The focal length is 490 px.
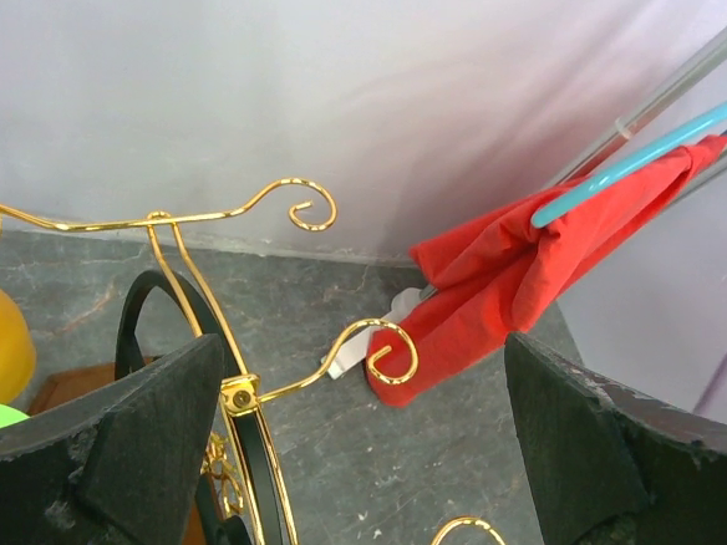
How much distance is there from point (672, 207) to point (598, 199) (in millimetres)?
564

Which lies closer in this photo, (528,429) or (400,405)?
(528,429)

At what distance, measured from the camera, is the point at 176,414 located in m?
0.111

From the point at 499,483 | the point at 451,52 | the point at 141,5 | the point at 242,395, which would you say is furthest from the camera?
the point at 499,483

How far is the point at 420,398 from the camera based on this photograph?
0.644m

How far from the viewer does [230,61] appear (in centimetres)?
39.6

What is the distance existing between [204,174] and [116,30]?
0.162 m

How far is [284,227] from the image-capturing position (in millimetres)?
603

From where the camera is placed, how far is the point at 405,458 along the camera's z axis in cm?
58.6

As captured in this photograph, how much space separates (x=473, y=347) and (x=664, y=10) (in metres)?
0.362

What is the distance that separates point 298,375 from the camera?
0.572 m

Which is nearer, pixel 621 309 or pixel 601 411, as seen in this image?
pixel 601 411

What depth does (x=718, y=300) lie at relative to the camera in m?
0.735

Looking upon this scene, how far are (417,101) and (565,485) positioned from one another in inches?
16.84

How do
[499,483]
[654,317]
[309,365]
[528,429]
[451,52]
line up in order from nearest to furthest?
[528,429] → [451,52] → [309,365] → [499,483] → [654,317]

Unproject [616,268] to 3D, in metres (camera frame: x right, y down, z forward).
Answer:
(0.460, -0.008, 0.873)

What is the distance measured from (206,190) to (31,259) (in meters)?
0.186

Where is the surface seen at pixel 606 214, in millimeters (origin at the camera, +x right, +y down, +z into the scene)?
(185, -44, 365)

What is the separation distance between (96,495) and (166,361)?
0.134 feet

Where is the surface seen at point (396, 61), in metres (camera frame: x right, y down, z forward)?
(0.029, -0.185, 0.427)

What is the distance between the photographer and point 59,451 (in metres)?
0.070

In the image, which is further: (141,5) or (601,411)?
(141,5)

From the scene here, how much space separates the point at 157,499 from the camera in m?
0.101
